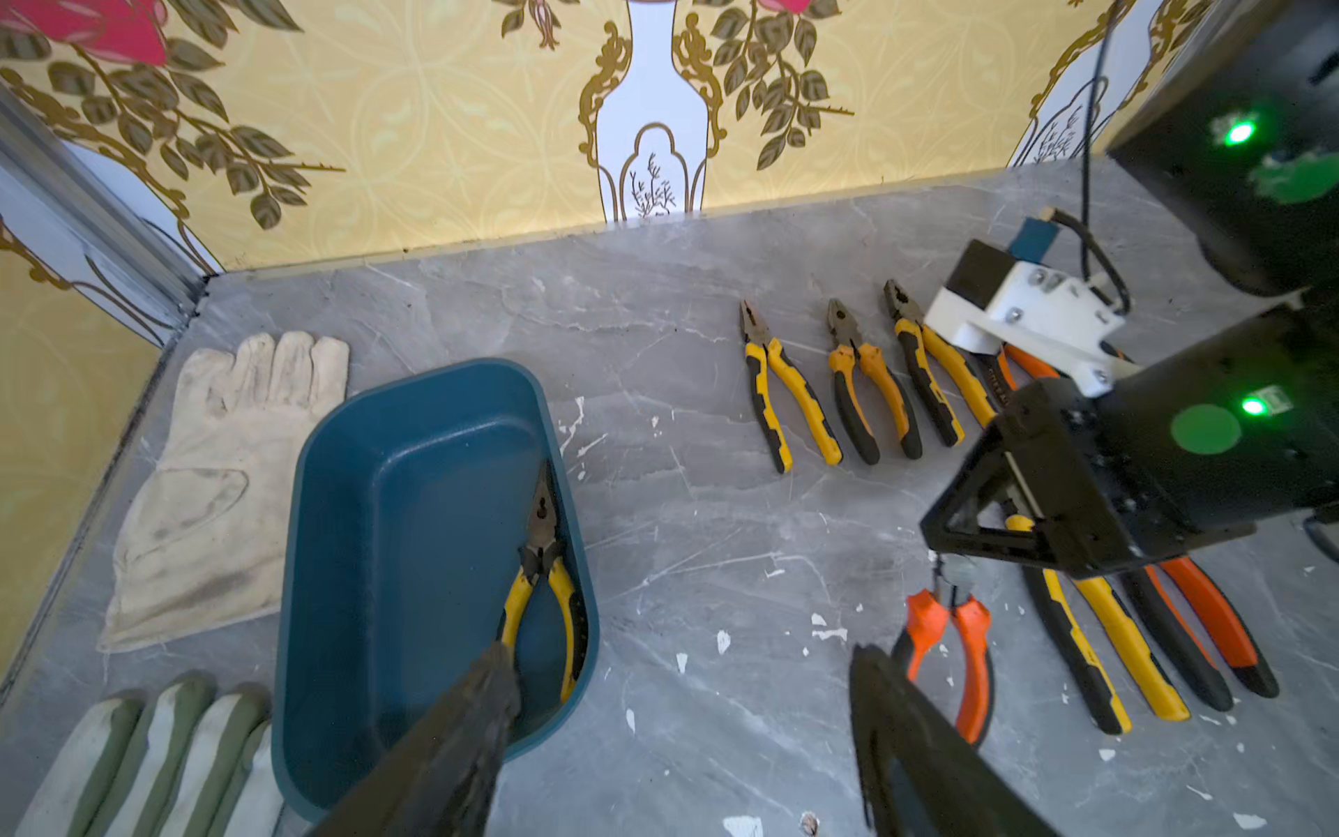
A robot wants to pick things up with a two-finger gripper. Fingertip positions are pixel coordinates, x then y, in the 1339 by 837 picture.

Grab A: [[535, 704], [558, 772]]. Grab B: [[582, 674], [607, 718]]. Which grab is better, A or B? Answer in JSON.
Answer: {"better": "A", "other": "blocked"}

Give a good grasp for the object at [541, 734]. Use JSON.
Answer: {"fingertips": [[545, 703], [569, 756]]}

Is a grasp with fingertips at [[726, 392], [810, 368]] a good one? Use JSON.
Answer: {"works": true}

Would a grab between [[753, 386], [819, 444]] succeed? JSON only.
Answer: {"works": false, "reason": "too_narrow"}

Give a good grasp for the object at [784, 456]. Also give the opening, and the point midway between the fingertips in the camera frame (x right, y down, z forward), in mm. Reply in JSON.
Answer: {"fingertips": [[734, 389], [807, 374]], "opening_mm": 69, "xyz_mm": [88, -19, 419]}

